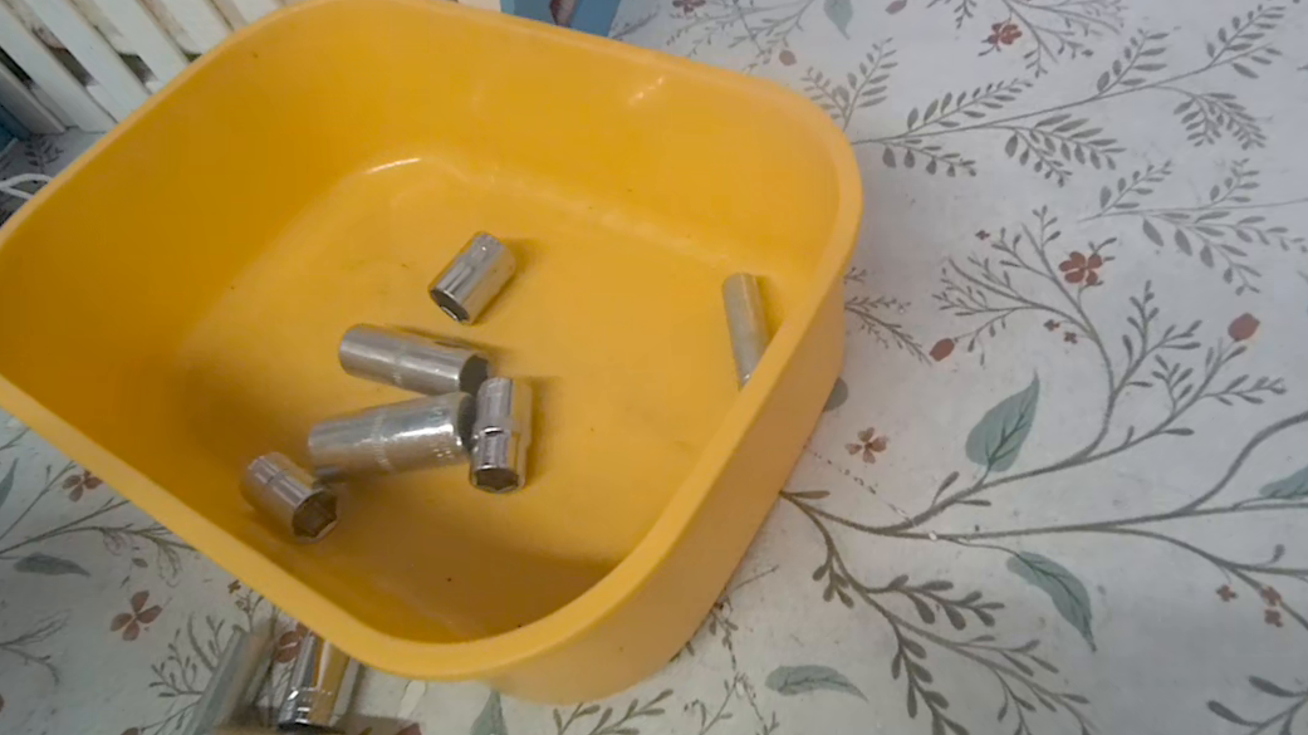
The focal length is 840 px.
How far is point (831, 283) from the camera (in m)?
0.190
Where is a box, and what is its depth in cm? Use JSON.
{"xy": [422, 82], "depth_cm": 30.7}
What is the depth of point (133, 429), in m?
0.270
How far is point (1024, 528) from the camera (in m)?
0.222
